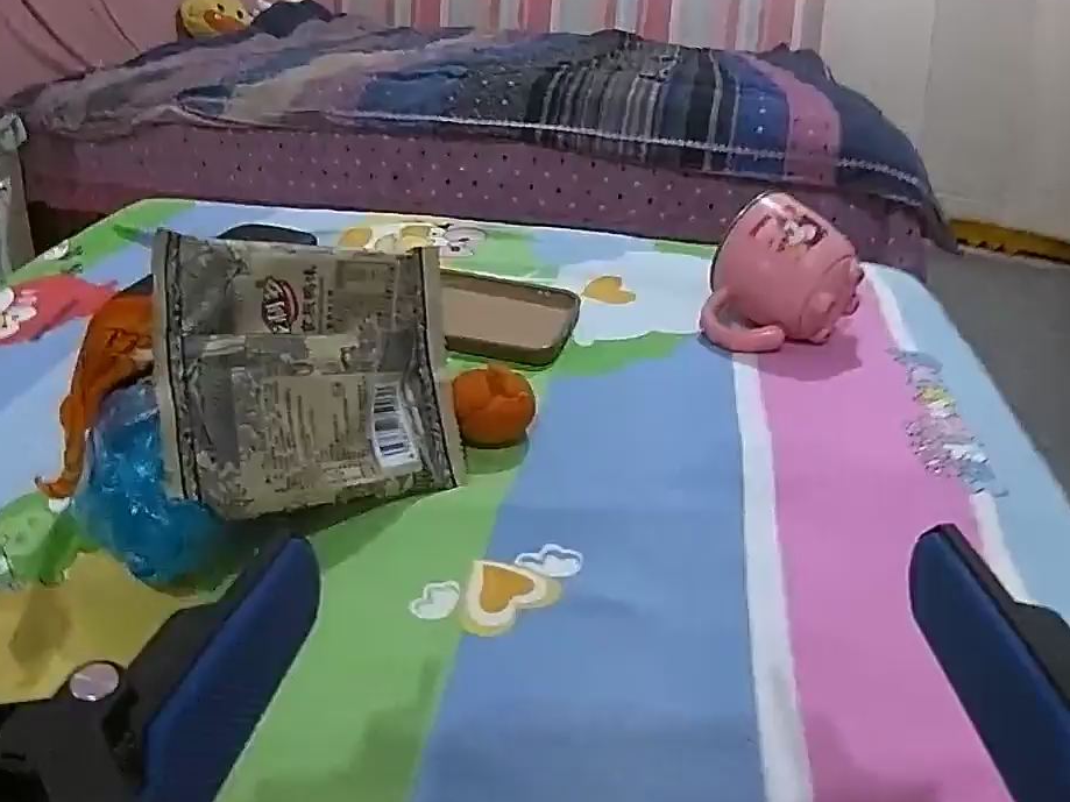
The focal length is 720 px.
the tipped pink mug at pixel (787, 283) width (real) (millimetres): 86
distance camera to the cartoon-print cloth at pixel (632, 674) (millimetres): 205
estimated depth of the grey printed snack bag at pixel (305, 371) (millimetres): 239
